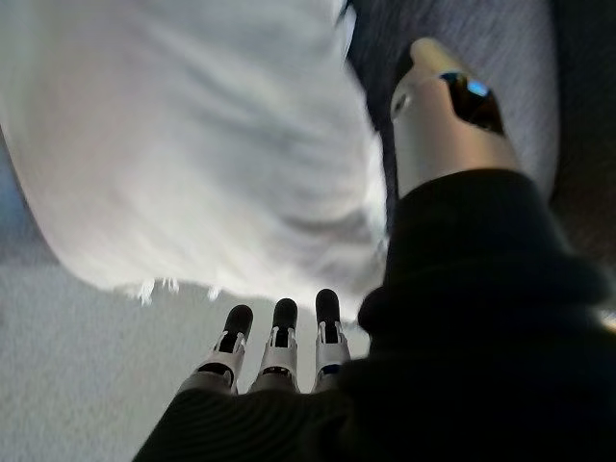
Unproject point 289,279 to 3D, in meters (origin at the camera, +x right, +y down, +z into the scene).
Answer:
(-0.007, 0.028, 0.186)

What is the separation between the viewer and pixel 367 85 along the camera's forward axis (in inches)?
8.71

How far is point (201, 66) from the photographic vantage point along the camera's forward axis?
5.70 inches

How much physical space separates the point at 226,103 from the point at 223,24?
1.39 inches

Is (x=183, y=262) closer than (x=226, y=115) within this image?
No

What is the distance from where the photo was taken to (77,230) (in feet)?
0.802

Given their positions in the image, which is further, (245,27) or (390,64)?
(390,64)

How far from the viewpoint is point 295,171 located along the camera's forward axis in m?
0.158

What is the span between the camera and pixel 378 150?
182 millimetres

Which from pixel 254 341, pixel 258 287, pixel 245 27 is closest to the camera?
pixel 245 27

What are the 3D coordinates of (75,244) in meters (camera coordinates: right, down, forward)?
(-0.199, 0.008, 0.262)

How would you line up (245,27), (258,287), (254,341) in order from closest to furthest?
(245,27) → (258,287) → (254,341)

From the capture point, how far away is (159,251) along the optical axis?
21.6cm

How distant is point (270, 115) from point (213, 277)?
0.120m

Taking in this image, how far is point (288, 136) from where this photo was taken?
154mm

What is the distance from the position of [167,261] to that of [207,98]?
0.126 meters

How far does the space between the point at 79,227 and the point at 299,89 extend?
0.211 metres

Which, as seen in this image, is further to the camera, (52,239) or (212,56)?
(52,239)

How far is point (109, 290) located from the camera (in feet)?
1.283

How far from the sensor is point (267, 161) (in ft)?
0.509

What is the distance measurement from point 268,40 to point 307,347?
615 mm

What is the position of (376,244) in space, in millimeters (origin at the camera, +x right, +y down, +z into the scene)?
(49, 6, 186)

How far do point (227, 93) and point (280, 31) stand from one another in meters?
0.040
